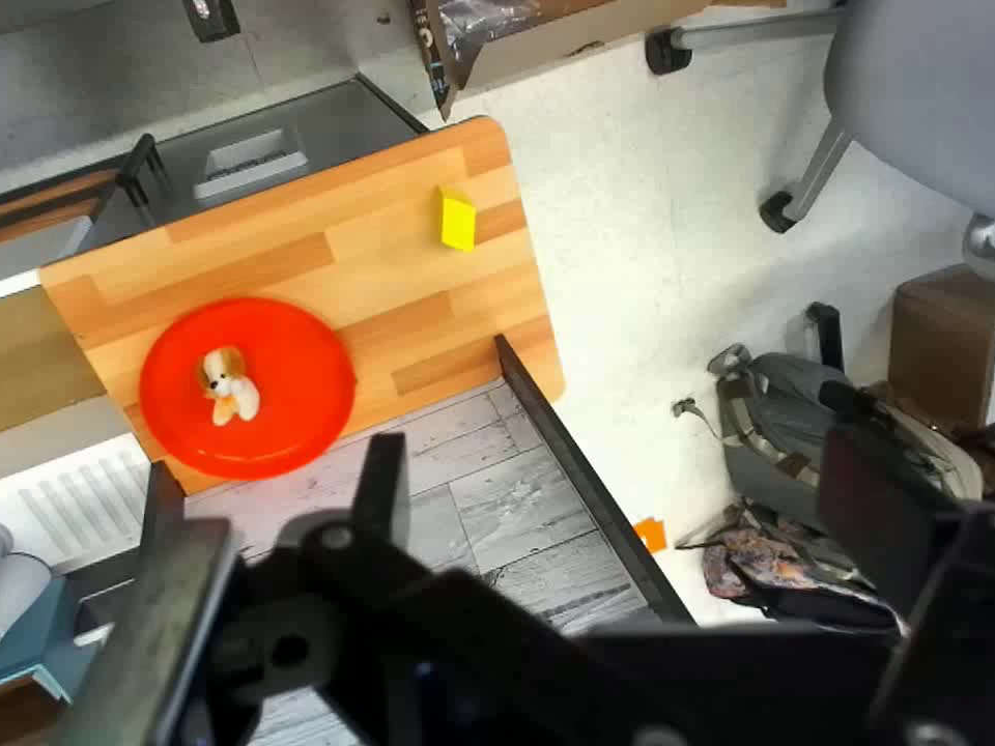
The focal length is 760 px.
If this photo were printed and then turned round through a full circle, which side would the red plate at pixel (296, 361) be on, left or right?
Left.

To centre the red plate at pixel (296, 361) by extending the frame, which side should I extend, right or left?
Left.

